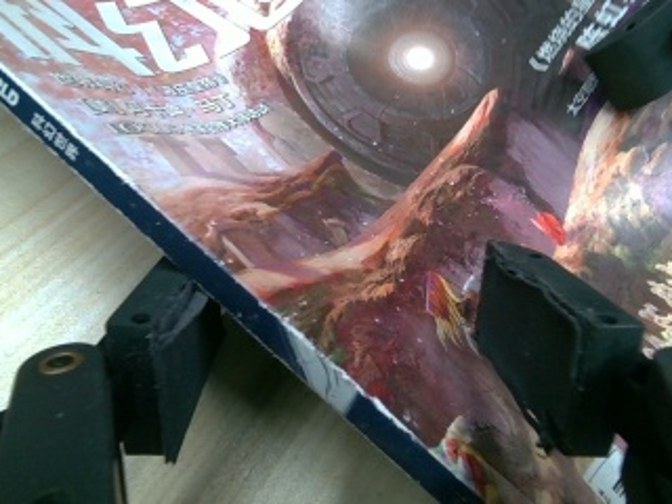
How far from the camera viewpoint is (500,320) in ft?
0.288

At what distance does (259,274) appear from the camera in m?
0.089

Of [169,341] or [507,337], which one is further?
[507,337]

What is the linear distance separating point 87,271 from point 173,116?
4.2cm

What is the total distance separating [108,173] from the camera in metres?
0.077

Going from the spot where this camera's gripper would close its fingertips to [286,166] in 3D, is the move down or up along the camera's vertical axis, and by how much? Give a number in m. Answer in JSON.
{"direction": "up", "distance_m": 0.028}

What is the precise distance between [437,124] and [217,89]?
66 mm

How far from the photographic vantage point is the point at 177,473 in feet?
0.284

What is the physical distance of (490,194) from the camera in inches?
4.98

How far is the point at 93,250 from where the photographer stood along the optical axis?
10.7 centimetres

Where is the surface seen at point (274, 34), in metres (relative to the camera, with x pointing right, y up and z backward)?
(-0.019, 0.065, -0.136)

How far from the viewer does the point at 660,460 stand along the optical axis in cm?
6.0

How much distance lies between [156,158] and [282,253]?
33 millimetres

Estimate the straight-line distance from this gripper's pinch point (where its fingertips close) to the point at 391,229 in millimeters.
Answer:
17

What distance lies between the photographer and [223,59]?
0.123 meters

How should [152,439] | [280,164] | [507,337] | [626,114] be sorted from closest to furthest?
[152,439], [507,337], [280,164], [626,114]

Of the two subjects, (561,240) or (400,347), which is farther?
(561,240)

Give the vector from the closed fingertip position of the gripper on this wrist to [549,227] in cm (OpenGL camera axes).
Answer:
(5.3, 1.4, -1.1)

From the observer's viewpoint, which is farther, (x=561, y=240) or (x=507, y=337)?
(x=561, y=240)

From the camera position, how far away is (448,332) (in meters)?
0.098

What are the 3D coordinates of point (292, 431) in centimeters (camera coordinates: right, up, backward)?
(-0.9, -3.8, -9.5)

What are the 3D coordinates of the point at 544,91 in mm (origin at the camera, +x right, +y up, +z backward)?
(67, 52, -151)

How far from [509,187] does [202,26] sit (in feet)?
0.315

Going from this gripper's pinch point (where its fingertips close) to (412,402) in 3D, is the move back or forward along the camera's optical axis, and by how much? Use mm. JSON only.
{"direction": "back", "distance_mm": 28}

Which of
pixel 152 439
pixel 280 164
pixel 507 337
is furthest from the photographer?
pixel 280 164

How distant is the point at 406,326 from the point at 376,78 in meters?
0.085

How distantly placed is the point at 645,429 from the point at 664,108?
0.134 meters
